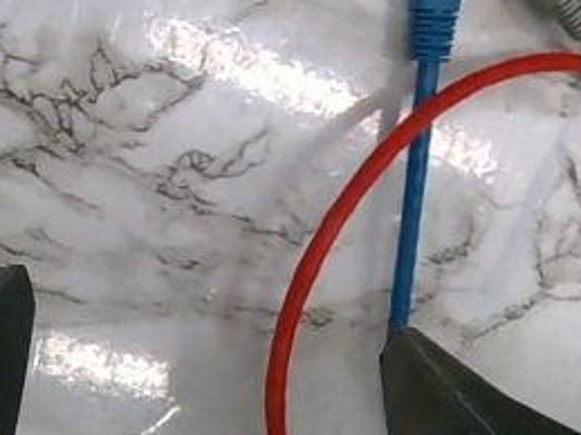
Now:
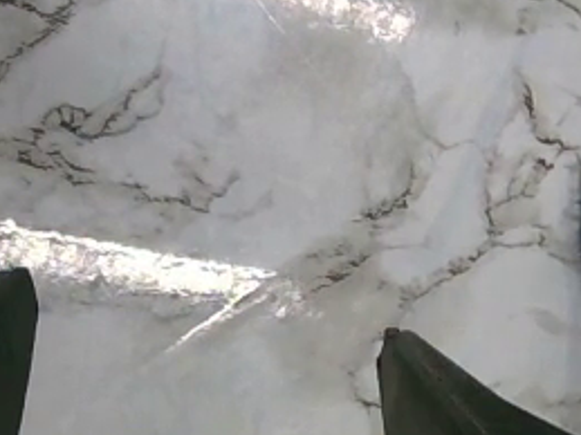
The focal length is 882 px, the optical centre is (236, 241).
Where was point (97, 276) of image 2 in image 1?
[211, 291]
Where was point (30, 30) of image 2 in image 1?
[173, 92]
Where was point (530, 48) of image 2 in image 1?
[573, 128]
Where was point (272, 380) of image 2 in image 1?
[350, 397]
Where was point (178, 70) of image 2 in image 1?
[281, 129]
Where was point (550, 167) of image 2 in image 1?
out of view
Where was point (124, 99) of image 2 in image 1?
[239, 149]
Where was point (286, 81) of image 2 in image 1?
[366, 143]
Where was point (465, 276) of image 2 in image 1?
[520, 322]
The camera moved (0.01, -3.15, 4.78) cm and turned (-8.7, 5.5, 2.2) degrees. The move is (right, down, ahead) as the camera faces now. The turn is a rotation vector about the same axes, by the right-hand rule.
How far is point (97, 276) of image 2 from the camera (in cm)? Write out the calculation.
In image 1: (211, 291)
Lens distortion: small
Corrected for the turn = (211, 291) rotated by (8.7, -5.5, -2.2) degrees = (125, 159)
Parallax in y = 159 - 276 = -117 px
Pixels from centre = 159 - 241 = -82 px
Depth = (focal length * move down - pixels from centre * move ahead) / parallax = (882 * (-3.15) - (-82) * 4.78) / (-117) = (-2778.3 - (-391.96)) / (-117) = -2386.34 / (-117) = 20.4 cm
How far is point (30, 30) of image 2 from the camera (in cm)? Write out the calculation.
In image 1: (173, 92)
Lens distortion: small
Corrected for the turn = (173, 92) rotated by (8.7, -5.5, -2.2) degrees = (74, -49)
Parallax in y = -49 - 30 = -79 px
Pixels from centre = -49 - 241 = -290 px
Depth = (focal length * move down - pixels from centre * move ahead) / parallax = (882 * (-3.15) - (-290) * 4.78) / (-79) = (-2778.3 - (-1386.2)) / (-79) = -1392.1 / (-79) = 17.6 cm
